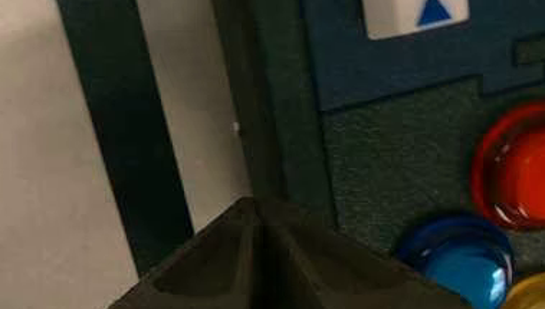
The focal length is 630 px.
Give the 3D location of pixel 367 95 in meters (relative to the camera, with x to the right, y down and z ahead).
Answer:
(0.020, -0.013, 0.136)

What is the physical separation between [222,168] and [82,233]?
0.191 feet

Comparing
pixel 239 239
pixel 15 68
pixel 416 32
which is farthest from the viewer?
pixel 15 68

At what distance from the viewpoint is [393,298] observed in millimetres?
89

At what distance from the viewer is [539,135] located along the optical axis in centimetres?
14.3

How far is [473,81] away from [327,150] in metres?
0.04

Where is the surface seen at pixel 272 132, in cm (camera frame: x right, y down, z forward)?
(0.0, -0.5, 13.5)

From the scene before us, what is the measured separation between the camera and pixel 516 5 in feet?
0.45

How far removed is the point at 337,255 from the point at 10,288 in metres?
0.17

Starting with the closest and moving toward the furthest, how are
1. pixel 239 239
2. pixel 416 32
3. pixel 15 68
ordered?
pixel 239 239 → pixel 416 32 → pixel 15 68

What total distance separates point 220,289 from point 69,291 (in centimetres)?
16.8

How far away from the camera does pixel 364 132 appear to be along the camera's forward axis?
0.458 feet

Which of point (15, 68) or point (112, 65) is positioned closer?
point (112, 65)

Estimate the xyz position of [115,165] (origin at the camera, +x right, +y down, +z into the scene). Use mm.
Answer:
(-33, 2, 130)

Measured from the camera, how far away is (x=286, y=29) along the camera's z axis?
0.13 m

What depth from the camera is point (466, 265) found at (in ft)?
0.50

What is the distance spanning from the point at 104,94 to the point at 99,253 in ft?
0.42

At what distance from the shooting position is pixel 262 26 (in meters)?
0.12

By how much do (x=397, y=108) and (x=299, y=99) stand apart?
22mm

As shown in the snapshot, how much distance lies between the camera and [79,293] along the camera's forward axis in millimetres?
242

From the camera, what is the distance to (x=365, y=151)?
14.1 centimetres

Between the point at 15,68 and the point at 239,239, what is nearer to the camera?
the point at 239,239
